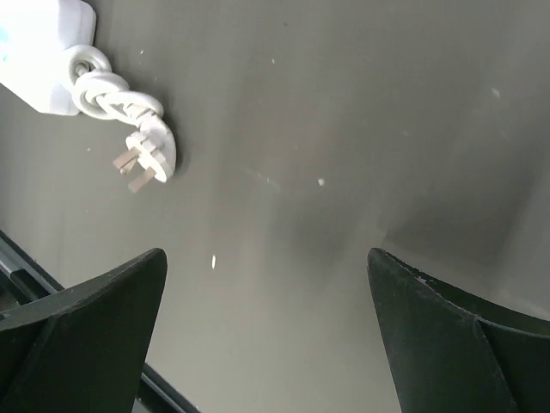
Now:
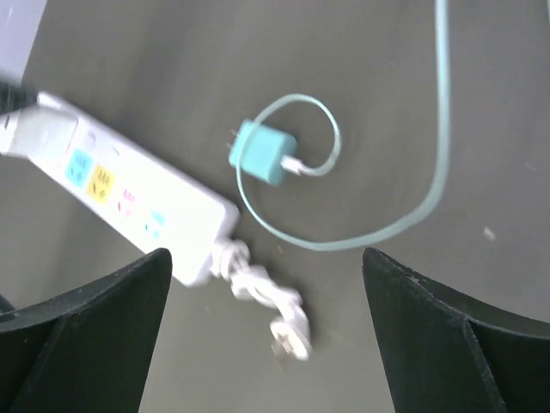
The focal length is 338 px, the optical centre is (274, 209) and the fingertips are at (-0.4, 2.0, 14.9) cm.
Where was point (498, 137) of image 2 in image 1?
out of view
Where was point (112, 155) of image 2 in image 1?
out of view
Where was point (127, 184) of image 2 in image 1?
out of view
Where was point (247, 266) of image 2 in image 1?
[99, 75]
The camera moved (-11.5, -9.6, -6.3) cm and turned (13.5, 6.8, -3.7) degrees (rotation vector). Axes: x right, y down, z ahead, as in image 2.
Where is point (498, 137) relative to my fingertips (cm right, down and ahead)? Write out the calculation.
Same point in image 1: out of view, so can't triangulate
Estimated depth ~ 23.3 cm
Right of the camera ~ 15.7 cm
Down from the camera ~ -5.0 cm
From the fingertips = (right, down, depth) - fingertips = (15.7, -5.0, 23.3) - (-0.4, 2.0, 14.9) = (16.1, -7.0, 8.4) cm
Between the fingers? no
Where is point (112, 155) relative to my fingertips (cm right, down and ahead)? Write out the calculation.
Same point in image 1: out of view, so can't triangulate
Estimated depth ~ 33.9 cm
Right of the camera ~ -16.5 cm
Down from the camera ~ -5.5 cm
From the fingertips = (right, down, depth) - fingertips = (-16.5, -5.5, 33.9) - (-0.4, 2.0, 14.9) = (-16.1, -7.5, 19.0) cm
Between the fingers? no
